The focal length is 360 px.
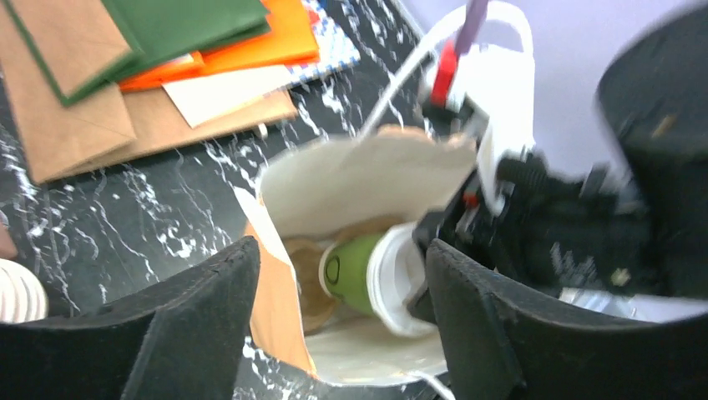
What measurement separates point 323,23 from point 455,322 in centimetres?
54.9

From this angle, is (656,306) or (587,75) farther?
(656,306)

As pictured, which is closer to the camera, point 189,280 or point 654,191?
point 189,280

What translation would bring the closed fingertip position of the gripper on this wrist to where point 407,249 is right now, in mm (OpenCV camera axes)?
(49, 18, 130)

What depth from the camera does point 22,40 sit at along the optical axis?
42.0 centimetres

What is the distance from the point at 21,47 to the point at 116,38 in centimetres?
13.0

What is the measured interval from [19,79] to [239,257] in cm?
47.2

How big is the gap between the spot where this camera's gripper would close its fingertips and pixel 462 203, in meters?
0.071

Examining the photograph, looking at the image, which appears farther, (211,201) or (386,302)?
(211,201)

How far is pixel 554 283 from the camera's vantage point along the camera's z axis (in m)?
0.180

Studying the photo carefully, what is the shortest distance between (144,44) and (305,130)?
0.224 meters

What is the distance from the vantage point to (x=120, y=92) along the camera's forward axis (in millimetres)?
402

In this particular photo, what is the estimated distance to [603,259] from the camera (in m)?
0.157

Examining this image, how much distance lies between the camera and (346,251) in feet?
1.080

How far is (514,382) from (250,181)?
445 millimetres

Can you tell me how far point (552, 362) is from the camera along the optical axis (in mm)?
60

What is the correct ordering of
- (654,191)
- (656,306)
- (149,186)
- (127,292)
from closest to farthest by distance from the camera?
(654,191) < (127,292) < (149,186) < (656,306)

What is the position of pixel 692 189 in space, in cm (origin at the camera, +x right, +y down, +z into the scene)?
(10.3, -0.4, 10.7)

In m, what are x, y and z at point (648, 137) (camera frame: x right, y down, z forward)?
(0.084, -0.018, 0.100)

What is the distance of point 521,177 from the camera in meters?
0.172

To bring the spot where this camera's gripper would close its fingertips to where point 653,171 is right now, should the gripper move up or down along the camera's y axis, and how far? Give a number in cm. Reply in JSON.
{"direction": "up", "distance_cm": 2.8}

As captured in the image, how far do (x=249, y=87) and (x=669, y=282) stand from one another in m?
0.453

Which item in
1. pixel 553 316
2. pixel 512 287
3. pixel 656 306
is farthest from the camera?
pixel 656 306

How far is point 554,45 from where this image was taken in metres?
0.544

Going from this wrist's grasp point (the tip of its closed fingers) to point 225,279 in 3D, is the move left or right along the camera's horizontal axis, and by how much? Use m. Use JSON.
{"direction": "left", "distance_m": 0.035}

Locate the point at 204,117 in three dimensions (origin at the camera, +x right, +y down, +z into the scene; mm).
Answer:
(-176, -107, 442)

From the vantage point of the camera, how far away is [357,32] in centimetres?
62.6
